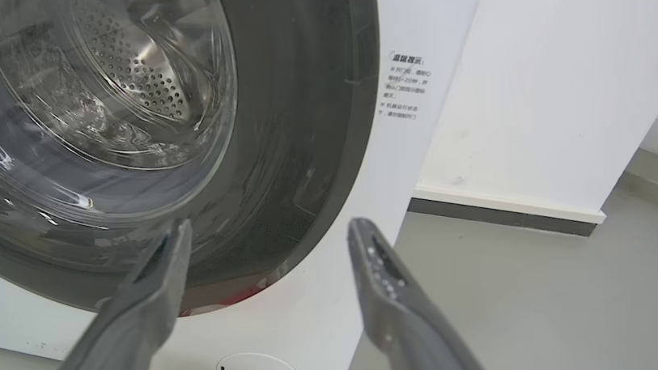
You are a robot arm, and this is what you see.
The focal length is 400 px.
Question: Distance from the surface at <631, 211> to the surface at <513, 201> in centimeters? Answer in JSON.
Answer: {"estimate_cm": 45.8}

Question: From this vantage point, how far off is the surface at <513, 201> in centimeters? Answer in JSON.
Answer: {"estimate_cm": 107.2}

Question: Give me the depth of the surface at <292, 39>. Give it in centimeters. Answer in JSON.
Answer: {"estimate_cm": 24.7}

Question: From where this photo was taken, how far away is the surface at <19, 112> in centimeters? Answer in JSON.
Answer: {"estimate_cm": 37.3}

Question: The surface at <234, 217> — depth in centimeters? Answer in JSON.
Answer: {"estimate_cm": 32.5}

